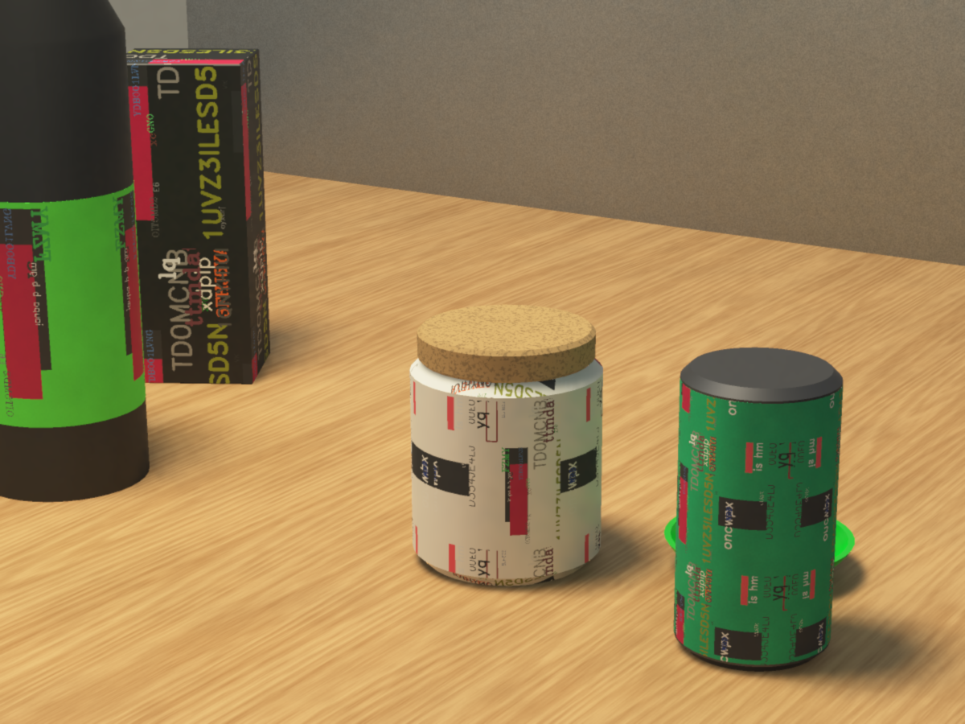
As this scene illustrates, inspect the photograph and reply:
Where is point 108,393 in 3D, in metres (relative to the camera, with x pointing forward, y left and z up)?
(1.005, 0.190, -0.016)

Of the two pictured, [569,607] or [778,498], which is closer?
[778,498]

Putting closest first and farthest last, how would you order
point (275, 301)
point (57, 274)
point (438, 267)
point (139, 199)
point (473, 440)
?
1. point (473, 440)
2. point (57, 274)
3. point (139, 199)
4. point (275, 301)
5. point (438, 267)

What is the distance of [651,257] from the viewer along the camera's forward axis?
4.923 feet

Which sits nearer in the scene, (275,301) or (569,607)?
(569,607)

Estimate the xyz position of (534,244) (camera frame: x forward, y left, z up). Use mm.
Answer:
(1545, -40, 92)

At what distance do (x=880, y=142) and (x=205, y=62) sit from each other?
0.568m

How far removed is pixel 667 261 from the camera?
1491mm

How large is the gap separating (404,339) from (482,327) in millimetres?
387

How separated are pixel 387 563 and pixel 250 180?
336 millimetres

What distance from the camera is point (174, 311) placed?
1187 mm

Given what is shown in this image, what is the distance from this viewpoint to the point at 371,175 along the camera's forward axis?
5.770 ft

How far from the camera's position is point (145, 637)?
0.851m

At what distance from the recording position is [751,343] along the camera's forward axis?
1.277 meters

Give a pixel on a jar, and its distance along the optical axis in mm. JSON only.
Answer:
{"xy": [507, 444], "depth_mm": 876}

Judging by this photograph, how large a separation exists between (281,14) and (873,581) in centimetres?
102.3

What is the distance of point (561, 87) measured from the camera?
1.627 metres

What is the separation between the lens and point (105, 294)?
99.1 centimetres
